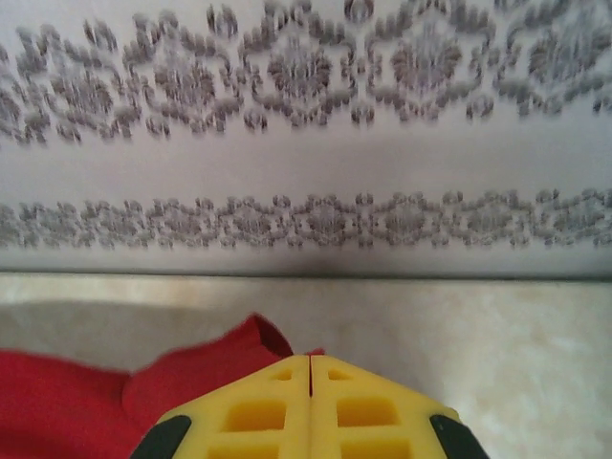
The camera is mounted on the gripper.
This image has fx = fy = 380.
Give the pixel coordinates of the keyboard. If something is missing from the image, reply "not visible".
not visible
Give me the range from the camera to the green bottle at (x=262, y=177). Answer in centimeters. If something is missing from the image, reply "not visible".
not visible
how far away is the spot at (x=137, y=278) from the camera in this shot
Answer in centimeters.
37.3 centimetres
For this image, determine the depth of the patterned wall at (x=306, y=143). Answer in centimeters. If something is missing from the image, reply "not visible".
22.1 centimetres
